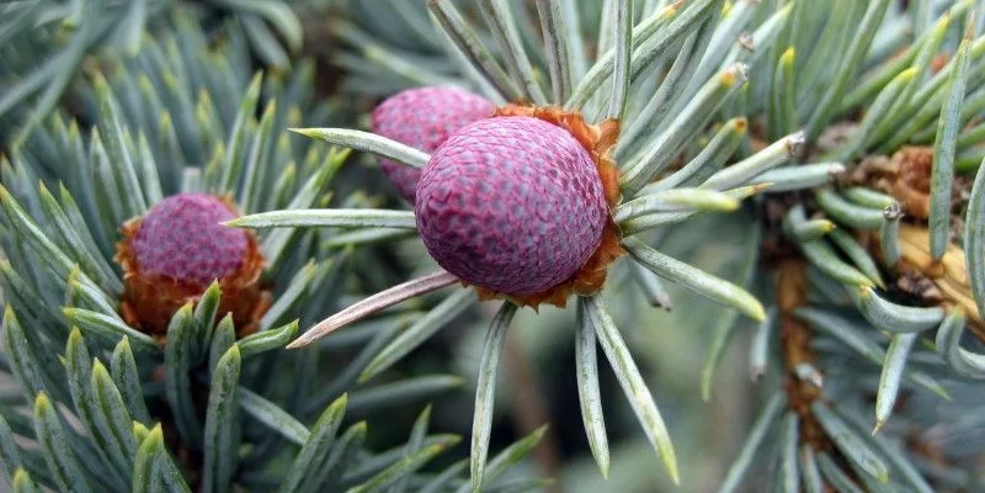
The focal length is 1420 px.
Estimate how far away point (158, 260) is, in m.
0.118
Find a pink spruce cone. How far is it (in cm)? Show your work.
Position in the image: (511, 205)
Opposite edges: (418, 197), (607, 215)
Apparent size = √((607 − 418)² + (215 − 197)²) = 190 px
Actual size ≈ 1.4 cm
Depth = focal length × actual size / apparent size = 1420 × 1.4 / 190 = 10.5 cm
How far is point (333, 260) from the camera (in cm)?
12.5
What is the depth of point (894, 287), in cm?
12.3
